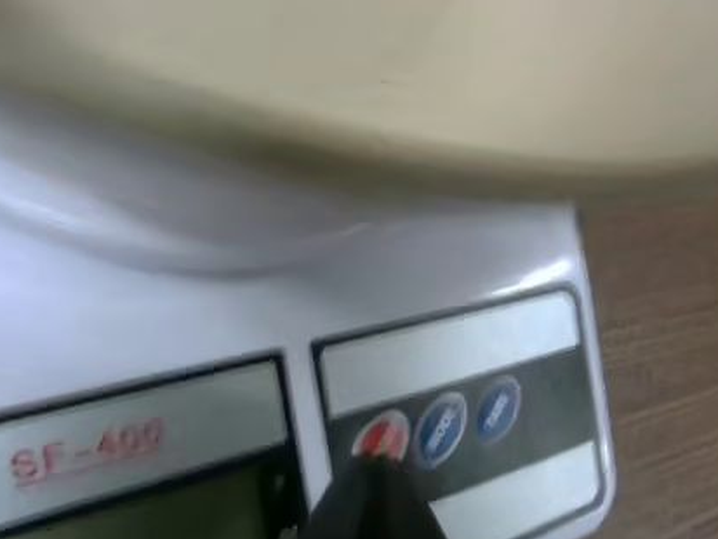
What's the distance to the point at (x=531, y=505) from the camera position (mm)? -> Approx. 125 millimeters
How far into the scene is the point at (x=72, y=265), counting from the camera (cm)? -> Approx. 9.3 centimeters
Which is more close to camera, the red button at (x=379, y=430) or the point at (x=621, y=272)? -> The red button at (x=379, y=430)
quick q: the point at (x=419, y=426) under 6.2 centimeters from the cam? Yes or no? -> No
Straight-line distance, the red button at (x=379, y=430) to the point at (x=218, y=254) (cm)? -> Approx. 4.6 centimeters
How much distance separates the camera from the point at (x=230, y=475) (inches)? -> Approx. 3.9 inches
